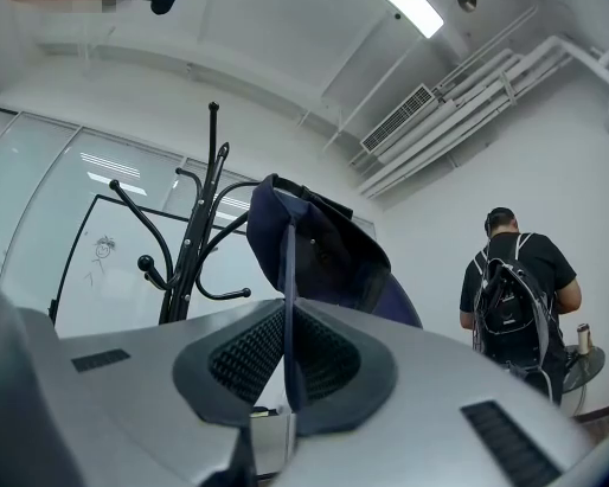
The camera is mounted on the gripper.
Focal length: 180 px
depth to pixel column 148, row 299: 626 mm
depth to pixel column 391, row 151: 1689 mm
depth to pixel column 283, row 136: 1863 mm
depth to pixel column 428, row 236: 1655 mm
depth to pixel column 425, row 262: 1615 mm
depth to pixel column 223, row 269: 861 mm
